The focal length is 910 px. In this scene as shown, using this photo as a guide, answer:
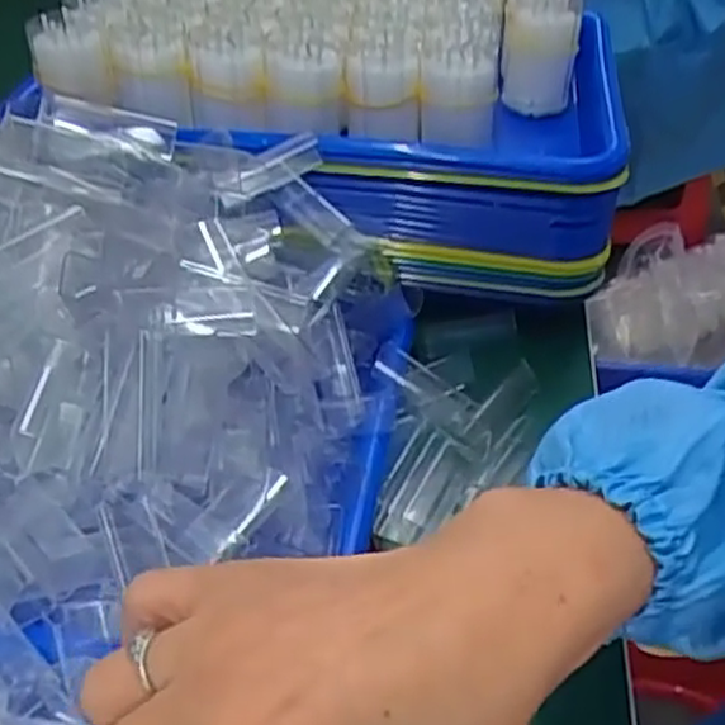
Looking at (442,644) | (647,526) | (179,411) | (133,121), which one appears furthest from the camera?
(133,121)

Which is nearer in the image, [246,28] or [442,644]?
[442,644]

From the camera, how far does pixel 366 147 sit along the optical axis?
0.458 metres

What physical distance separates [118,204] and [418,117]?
6.96 inches

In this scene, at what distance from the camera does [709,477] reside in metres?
0.258

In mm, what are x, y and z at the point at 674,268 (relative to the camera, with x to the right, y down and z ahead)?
(519, -157, 1492)

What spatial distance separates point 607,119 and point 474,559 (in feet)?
1.297

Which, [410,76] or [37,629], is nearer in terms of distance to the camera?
[37,629]

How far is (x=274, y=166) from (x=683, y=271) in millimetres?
1187

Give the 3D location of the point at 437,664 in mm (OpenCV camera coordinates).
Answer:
(18, 73, 218)

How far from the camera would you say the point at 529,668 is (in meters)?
0.222

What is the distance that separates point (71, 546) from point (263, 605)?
0.114m

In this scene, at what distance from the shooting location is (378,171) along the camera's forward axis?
46.1 cm

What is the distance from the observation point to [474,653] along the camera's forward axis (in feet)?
0.723

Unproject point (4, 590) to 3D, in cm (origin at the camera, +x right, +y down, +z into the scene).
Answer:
(-12.2, 7.8, 31.3)

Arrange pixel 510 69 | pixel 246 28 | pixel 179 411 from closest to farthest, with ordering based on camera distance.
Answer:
pixel 179 411
pixel 246 28
pixel 510 69

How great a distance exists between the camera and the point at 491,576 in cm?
23.4

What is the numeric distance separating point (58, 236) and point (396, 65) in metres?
0.192

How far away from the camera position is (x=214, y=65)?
1.545 ft

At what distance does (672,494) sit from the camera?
0.257 m

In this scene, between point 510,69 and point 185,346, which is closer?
point 185,346

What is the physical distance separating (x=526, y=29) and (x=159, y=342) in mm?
312

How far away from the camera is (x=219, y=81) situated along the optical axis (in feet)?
1.551
